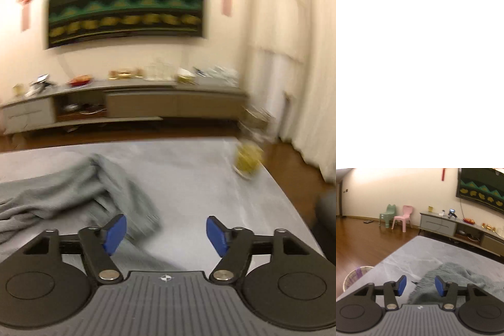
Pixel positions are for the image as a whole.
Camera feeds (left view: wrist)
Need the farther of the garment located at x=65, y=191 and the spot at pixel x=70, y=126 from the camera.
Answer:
Comparing the garment located at x=65, y=191 with the spot at pixel x=70, y=126, the object at greater depth is the spot at pixel x=70, y=126.
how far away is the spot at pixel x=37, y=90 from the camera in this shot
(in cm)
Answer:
Along the camera's viewing axis, the spot at pixel x=37, y=90 is 138.2 cm out.
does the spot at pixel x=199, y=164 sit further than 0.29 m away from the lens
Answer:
yes
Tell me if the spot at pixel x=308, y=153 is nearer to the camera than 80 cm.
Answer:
no
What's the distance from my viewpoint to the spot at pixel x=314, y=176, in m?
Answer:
The spot at pixel x=314, y=176 sits 1.246 m from the camera.
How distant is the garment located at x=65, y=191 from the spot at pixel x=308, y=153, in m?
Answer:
Between the spot at pixel x=308, y=153 and the garment located at x=65, y=191, the distance is 1.731 m.
